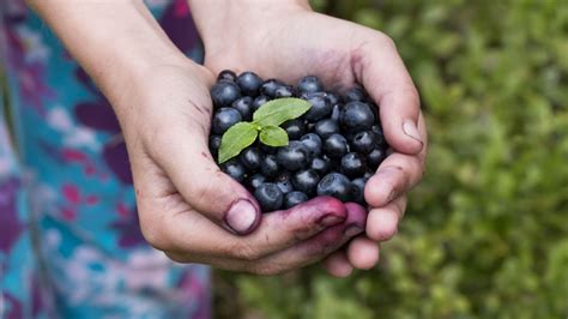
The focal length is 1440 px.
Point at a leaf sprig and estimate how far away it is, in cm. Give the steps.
Location: (263, 126)
Endpoints: (219, 152), (307, 101)
Apparent size = √((307 − 219)² + (152 − 101)²) = 102 px
Actual size ≈ 4.5 cm
Distance = focal length × actual size / apparent size = 1440 × 4.5 / 102 = 63.5 cm
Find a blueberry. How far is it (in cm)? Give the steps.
Location: (334, 186)
Endpoints: (319, 182), (350, 190)
Apparent size = √((350 − 319)² + (190 − 182)²) = 32 px
Actual size ≈ 1.4 cm
Distance = focal length × actual size / apparent size = 1440 × 1.4 / 32 = 63.0 cm
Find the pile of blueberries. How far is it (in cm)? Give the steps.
Location: (312, 144)
Endpoints: (213, 118), (381, 161)
Apparent size = √((381 − 213)² + (161 − 118)²) = 173 px
Actual size ≈ 7.8 cm
Distance = focal length × actual size / apparent size = 1440 × 7.8 / 173 = 64.9 cm
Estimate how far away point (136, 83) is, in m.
0.666
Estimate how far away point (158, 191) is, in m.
0.647
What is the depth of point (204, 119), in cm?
65.3
